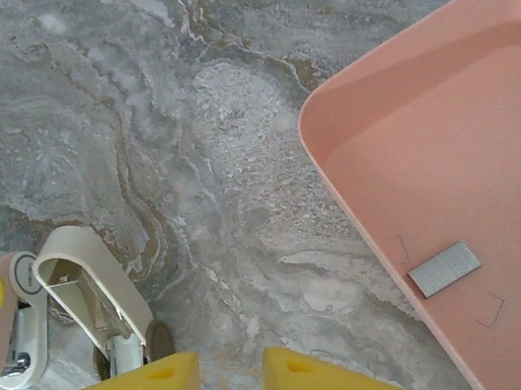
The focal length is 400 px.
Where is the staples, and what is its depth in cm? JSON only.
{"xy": [444, 268], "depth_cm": 15.8}
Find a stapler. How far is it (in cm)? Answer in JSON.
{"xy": [88, 284], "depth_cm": 14.7}
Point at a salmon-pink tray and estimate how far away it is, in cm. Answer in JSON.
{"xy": [387, 147], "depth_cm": 18.6}
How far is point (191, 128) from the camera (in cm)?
22.3
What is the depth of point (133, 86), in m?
0.25
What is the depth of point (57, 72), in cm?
27.0
